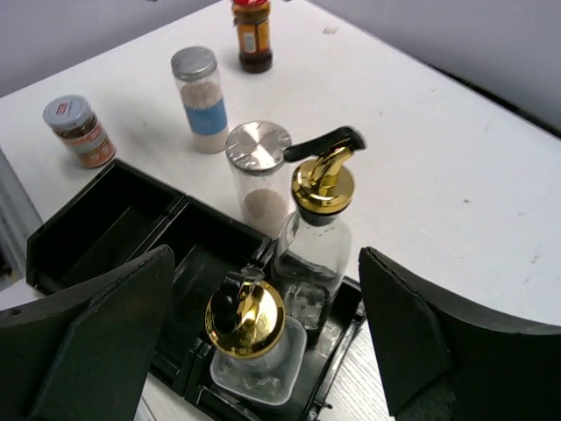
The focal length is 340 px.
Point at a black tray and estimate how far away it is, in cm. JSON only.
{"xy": [125, 214], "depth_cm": 48.6}
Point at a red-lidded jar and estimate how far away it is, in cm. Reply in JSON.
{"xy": [252, 60], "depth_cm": 63.4}
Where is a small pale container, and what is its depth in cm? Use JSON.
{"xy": [194, 63], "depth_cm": 43.4}
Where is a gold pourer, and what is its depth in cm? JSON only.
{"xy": [322, 183], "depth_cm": 18.5}
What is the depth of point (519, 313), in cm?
40.6
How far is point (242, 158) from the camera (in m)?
0.34
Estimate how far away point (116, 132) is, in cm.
58.2
